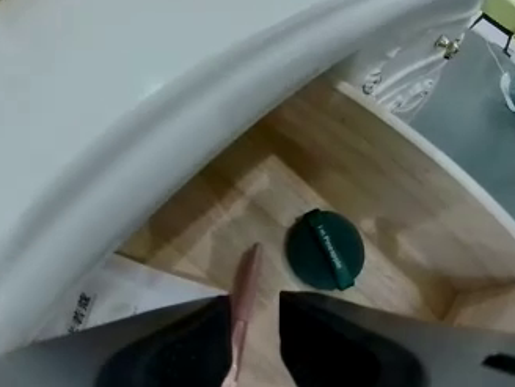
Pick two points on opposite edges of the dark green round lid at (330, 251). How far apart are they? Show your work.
Physical span ≈ 5.6 cm
Endpoints: (284, 240), (363, 260)
Span in the image = sqrt((363 - 284)^2 + (260 - 240)^2) = 81 px
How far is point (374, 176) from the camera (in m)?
0.144
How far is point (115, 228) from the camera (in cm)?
4.5
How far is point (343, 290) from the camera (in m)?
0.140
